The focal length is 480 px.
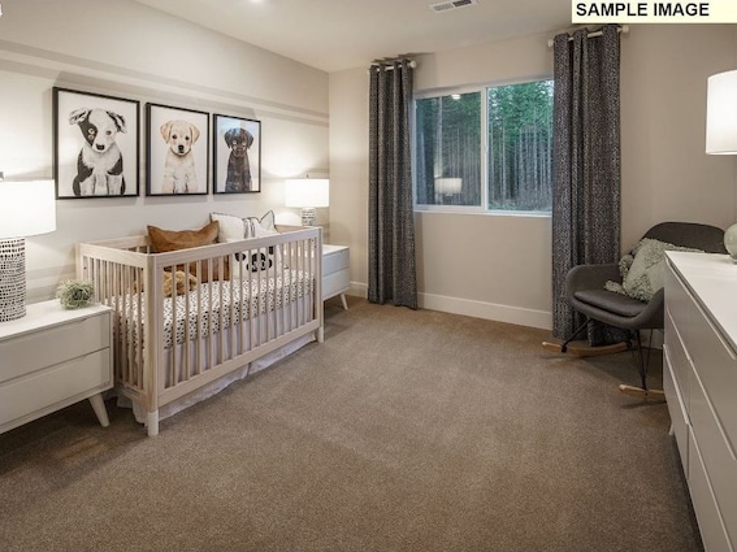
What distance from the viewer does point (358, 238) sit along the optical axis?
5.00 m

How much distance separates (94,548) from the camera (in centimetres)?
156

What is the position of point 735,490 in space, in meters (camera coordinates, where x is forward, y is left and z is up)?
(1.07, -0.80, -0.47)

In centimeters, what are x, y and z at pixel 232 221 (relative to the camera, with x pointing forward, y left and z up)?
(357, 102, 41)

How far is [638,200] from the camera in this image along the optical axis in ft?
11.7

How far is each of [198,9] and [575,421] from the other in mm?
3378

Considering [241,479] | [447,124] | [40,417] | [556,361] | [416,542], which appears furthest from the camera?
[447,124]

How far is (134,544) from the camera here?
1.58m

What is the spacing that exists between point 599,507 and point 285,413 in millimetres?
1491

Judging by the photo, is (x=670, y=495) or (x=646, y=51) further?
(x=646, y=51)

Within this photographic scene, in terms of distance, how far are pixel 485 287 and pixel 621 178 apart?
4.56 feet

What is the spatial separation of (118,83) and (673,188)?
12.4ft

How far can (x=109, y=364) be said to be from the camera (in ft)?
7.79

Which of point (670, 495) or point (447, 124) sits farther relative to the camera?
point (447, 124)

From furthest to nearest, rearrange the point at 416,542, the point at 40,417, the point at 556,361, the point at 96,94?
the point at 556,361, the point at 96,94, the point at 40,417, the point at 416,542

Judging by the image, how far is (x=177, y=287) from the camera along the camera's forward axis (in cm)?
269

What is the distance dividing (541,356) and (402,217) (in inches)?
72.1

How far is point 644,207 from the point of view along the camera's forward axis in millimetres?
3544

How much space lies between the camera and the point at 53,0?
256 centimetres

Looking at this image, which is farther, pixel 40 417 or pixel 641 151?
pixel 641 151

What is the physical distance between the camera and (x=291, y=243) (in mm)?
3413

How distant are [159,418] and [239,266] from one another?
0.92 m

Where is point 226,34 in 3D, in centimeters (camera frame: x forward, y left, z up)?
(364, 108, 184)
